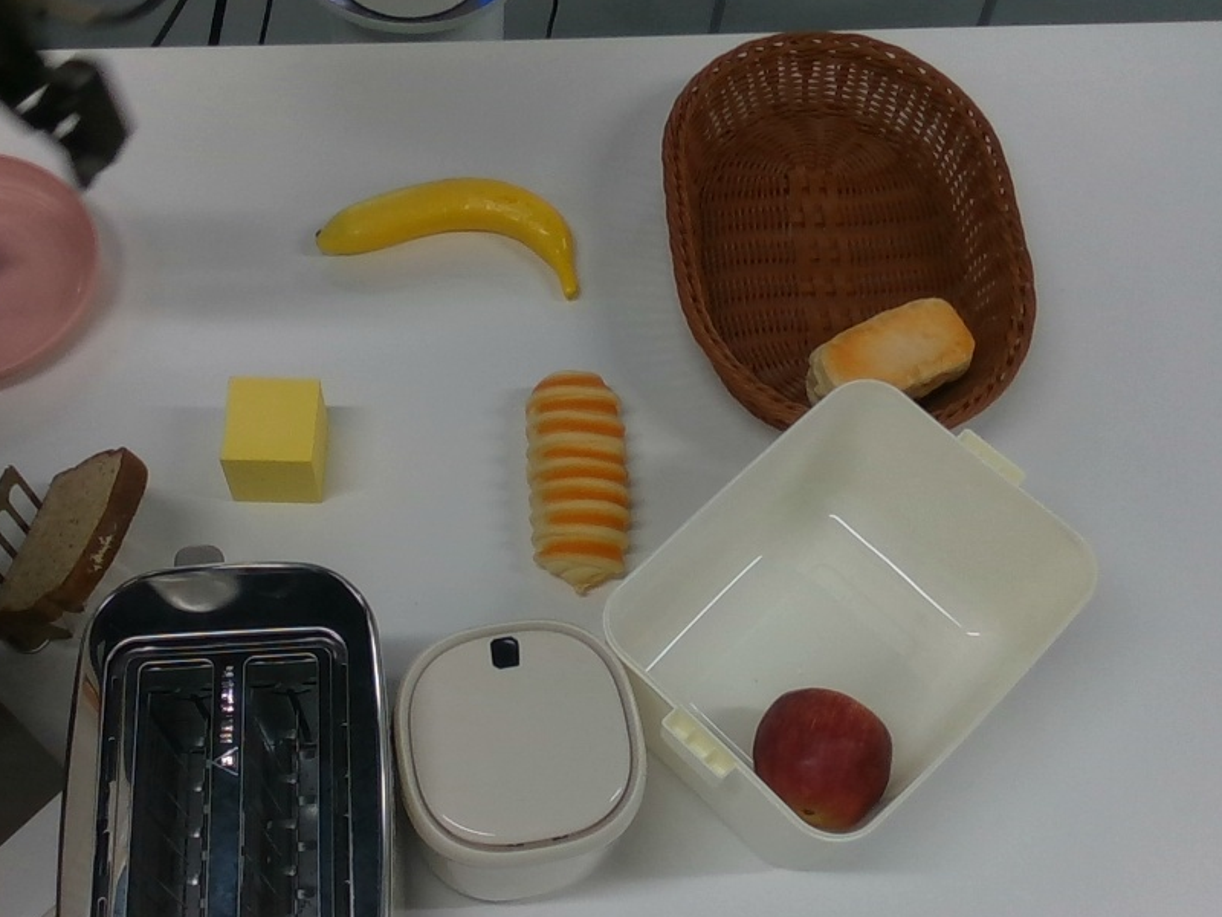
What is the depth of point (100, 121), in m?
0.700
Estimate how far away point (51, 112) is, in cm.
71.2
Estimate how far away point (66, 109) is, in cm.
68.5
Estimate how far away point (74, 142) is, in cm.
72.4
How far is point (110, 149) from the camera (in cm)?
72.2
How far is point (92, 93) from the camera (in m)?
0.685
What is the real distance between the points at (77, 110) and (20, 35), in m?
0.042
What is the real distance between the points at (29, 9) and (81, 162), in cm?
10.1
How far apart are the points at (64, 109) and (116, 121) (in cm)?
3.8
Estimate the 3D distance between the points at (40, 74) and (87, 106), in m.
0.027
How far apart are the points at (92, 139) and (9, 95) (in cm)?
4.4
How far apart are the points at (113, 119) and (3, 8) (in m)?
0.092
